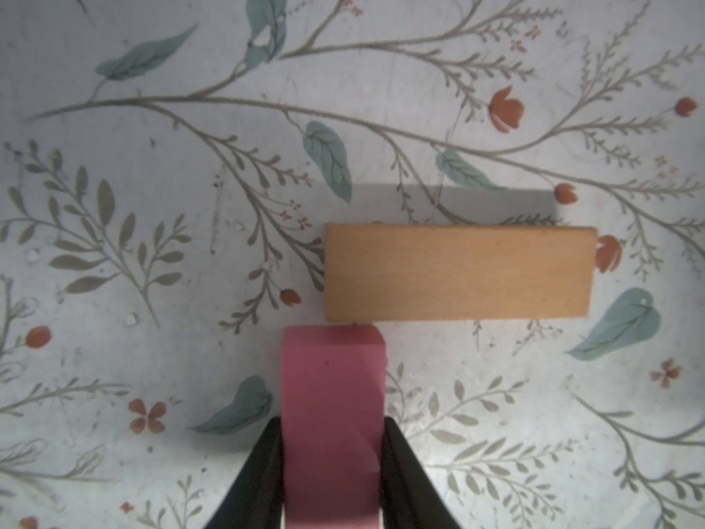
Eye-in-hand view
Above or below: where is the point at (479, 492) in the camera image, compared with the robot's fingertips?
below
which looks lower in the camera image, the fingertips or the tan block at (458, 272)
the fingertips
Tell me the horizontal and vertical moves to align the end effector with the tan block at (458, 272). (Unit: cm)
3.4 cm to the right and 5.0 cm up
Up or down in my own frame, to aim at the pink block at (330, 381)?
up
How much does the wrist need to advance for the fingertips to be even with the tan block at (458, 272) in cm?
0.8 cm
